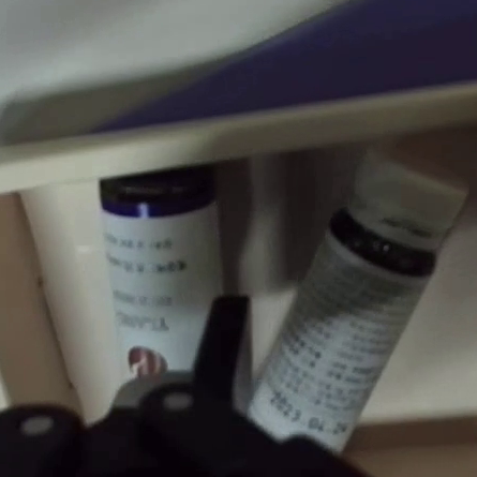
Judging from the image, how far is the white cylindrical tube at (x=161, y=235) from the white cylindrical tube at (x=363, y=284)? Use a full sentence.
Between the white cylindrical tube at (x=161, y=235) and the white cylindrical tube at (x=363, y=284), the distance is 0.041 m.

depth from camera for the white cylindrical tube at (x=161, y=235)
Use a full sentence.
As far as I can tell, the white cylindrical tube at (x=161, y=235) is 0.156 m from the camera.

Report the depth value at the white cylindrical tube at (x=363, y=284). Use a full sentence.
The distance between the lens and the white cylindrical tube at (x=363, y=284) is 0.153 m.

